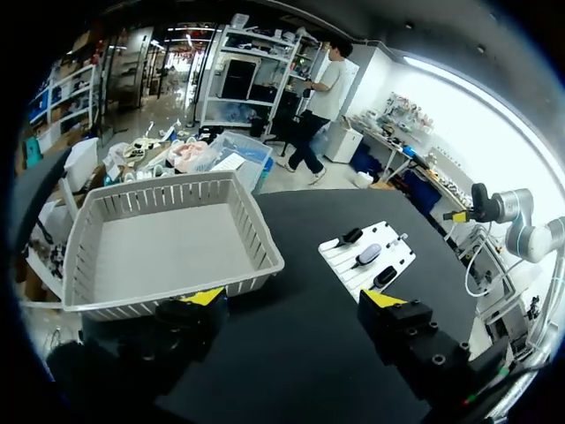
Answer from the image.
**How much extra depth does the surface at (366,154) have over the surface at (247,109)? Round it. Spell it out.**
Forty-two centimetres

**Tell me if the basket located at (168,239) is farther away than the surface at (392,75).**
No

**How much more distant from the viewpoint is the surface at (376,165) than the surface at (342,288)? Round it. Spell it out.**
Two hundred fifty-two centimetres

